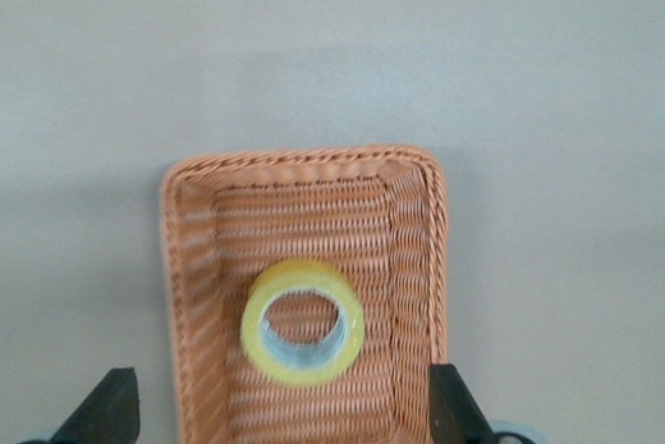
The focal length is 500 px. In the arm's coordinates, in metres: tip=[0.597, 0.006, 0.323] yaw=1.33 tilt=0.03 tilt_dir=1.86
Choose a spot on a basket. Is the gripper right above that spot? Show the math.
Basket: at (359, 210)
Going straight down, the gripper lands at: (294, 221)
Error right in the picture ≈ 0.065 m
Error up in the picture ≈ 0.010 m
Picture right, in the arm's axes = (cos(yaw), sin(yaw)) = (cos(1.33), sin(1.33)) = (0.238, 0.971)
Picture up, in the arm's axes = (-sin(yaw), cos(yaw)) = (-0.971, 0.238)
Move = error right · picture right + error up · picture up = 0.065 · (0.238, 0.971) + 0.010 · (-0.971, 0.238) = (0.006, 0.065) m
Goal = tip + move = (0.597, 0.006) + (0.006, 0.065) = (0.603, 0.071) m
Length of the move = √(0.006² + 0.065²) = 0.065 m
Lined up (within 0.02 m)? 0.065 ≥ 0.02, so no
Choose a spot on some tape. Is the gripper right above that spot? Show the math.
Tape: at (292, 364)
Going straight down, the gripper lands at: (294, 221)
Error right in the picture ≈ -0.003 m
Error up in the picture ≈ -0.129 m
Picture right, in the arm's axes = (cos(yaw), sin(yaw)) = (cos(1.33), sin(1.33)) = (0.238, 0.971)
Picture up, in the arm's axes = (-sin(yaw), cos(yaw)) = (-0.971, 0.238)
Move = error right · picture right + error up · picture up = -0.003 · (0.238, 0.971) + (-0.129) · (-0.971, 0.238) = (0.125, -0.034) m
Goal = tip + move = (0.597, 0.006) + (0.125, -0.034) = (0.722, -0.028) m
Length of the move = √(0.125² + (-0.034)²) = 0.130 m
Lined up (within 0.02 m)? 0.130 ≥ 0.02, so no
